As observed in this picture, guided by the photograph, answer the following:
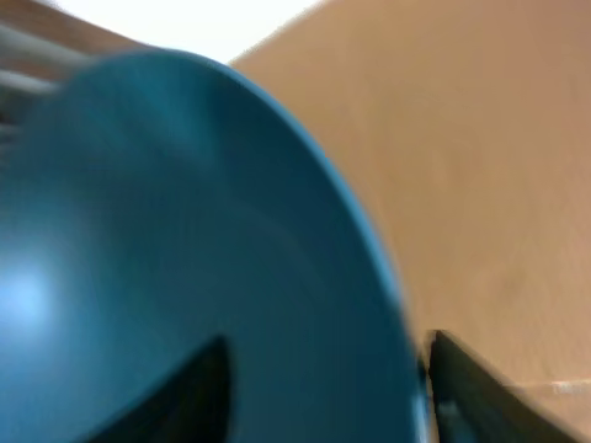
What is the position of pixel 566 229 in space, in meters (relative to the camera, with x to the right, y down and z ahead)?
(0.201, 0.006, 0.281)

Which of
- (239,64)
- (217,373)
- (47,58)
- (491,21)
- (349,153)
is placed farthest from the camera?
(239,64)

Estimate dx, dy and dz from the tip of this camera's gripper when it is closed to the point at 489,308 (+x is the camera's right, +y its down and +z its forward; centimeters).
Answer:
(15.2, 3.6, 22.0)

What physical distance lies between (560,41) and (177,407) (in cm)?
34.3

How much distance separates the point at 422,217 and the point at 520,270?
0.087 metres

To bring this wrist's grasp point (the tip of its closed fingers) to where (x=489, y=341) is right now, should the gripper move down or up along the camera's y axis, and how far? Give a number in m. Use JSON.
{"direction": "down", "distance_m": 0.064}

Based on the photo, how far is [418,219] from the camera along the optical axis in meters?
0.345

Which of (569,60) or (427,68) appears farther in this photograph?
(427,68)

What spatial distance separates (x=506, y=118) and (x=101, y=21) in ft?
1.206

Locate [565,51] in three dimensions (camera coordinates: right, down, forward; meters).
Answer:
(0.198, -0.125, 0.277)

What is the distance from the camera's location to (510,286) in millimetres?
305

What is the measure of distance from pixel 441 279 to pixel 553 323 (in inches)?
3.48

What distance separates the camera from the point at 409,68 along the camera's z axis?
346mm

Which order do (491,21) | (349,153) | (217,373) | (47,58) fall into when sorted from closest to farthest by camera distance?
1. (217,373)
2. (47,58)
3. (491,21)
4. (349,153)

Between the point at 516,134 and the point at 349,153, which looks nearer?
the point at 516,134

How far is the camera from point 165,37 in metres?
0.418

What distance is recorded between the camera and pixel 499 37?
0.302 metres

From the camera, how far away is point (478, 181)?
1.032 feet

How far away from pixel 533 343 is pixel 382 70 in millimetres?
264

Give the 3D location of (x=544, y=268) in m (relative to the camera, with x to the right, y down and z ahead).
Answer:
(0.190, 0.036, 0.291)

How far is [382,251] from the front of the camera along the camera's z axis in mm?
365

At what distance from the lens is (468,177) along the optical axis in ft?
1.046

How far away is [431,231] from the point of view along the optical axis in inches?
13.32

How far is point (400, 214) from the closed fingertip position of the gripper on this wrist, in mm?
277

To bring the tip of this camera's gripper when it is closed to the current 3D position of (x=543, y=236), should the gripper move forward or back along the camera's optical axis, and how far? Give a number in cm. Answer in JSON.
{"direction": "forward", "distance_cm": 19.5}

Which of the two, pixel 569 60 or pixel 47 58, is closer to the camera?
pixel 47 58

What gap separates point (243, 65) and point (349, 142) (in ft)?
0.564
